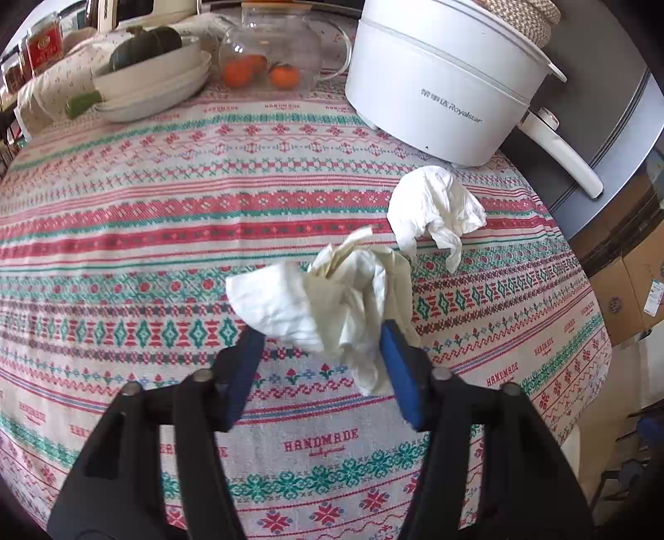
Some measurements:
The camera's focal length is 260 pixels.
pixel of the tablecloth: column 166, row 233
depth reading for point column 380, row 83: 20.2 cm
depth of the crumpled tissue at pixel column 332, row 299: 10.1 cm
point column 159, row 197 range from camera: 16.6 cm
